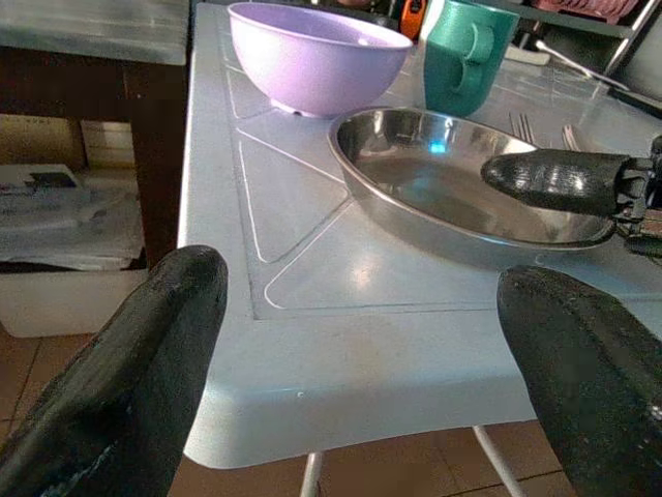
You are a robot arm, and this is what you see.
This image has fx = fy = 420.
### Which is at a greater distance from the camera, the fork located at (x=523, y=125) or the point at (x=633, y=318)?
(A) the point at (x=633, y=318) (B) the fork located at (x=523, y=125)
B

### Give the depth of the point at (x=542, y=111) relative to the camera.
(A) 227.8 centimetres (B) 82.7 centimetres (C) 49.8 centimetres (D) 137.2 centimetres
C

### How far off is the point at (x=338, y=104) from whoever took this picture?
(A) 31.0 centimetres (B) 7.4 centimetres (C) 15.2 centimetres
A

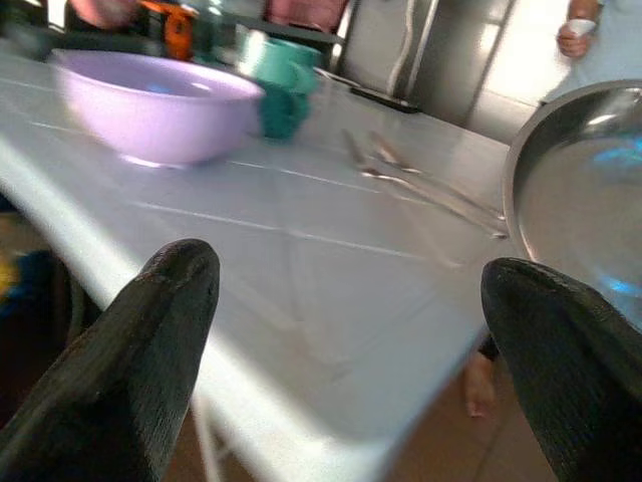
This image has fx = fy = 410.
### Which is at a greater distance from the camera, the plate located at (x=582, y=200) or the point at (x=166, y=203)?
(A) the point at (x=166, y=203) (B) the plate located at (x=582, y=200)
A

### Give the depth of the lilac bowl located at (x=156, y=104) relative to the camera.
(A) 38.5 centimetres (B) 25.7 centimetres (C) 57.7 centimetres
B

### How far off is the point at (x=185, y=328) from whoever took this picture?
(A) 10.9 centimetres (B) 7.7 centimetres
B

